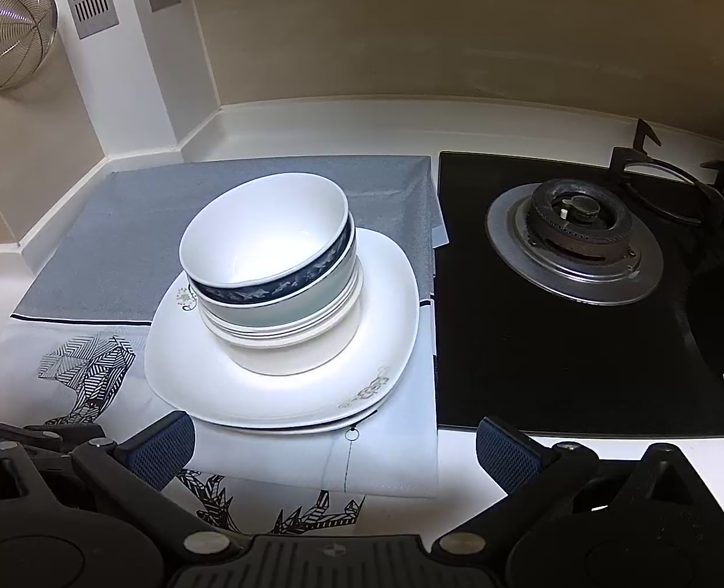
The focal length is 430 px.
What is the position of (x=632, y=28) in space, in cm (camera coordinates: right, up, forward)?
(40.2, 39.1, 45.6)

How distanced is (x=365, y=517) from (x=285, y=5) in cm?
64.9

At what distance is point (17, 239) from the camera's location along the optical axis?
1.448 feet

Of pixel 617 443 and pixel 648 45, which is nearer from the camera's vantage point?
pixel 617 443

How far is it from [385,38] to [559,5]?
0.26 meters

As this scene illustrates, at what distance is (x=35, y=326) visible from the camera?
1.321 ft

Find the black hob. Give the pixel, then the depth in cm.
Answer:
(602, 298), 36.0 cm

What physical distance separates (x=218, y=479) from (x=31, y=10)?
0.56 metres

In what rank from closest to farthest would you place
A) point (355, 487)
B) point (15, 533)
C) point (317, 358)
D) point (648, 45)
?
point (15, 533), point (355, 487), point (317, 358), point (648, 45)

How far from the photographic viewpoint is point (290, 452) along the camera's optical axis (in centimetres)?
28.5

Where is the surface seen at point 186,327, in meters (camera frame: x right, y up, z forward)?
(-0.146, -0.028, 0.342)

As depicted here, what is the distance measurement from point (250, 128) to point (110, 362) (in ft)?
1.53

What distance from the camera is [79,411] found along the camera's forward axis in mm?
312

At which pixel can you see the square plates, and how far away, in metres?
(282,385), 0.307 metres

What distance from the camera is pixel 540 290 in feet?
1.24

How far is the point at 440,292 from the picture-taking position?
381 millimetres

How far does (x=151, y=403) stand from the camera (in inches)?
12.65

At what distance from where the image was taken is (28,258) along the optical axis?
0.45m

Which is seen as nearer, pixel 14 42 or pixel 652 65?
pixel 14 42
